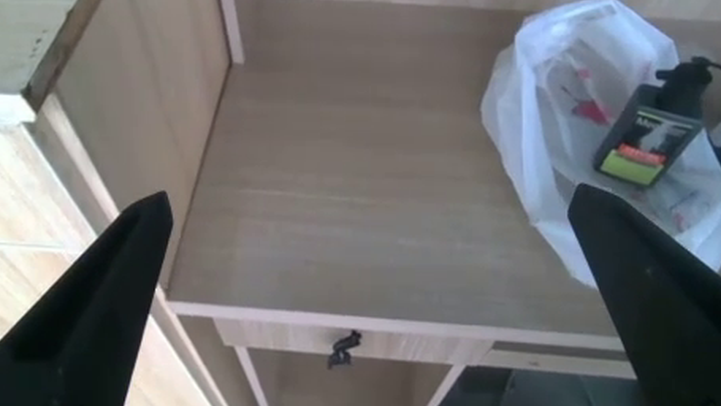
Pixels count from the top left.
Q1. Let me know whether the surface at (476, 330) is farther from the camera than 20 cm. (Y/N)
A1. Y.

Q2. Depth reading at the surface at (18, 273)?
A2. Roughly 38.8 cm.

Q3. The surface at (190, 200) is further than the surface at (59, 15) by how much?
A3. Roughly 24.1 cm.

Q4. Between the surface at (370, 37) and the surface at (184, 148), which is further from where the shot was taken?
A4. The surface at (370, 37).

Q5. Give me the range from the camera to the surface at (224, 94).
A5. Roughly 61.0 cm.

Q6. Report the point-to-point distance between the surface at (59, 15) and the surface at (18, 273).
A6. Roughly 21.9 cm.

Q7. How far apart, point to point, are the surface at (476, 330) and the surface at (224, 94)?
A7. Roughly 38.1 cm.

